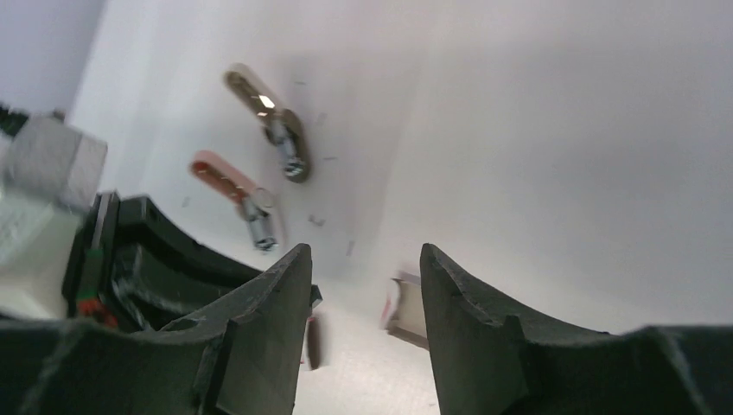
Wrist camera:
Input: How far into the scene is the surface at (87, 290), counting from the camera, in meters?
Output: Close to 0.149 m.
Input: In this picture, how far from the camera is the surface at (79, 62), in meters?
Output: I'd say 0.675 m.
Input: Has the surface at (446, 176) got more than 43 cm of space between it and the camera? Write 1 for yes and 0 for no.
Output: 0
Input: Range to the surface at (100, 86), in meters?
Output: Depth: 0.591 m.
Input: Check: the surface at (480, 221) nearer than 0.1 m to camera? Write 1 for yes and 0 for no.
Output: 0
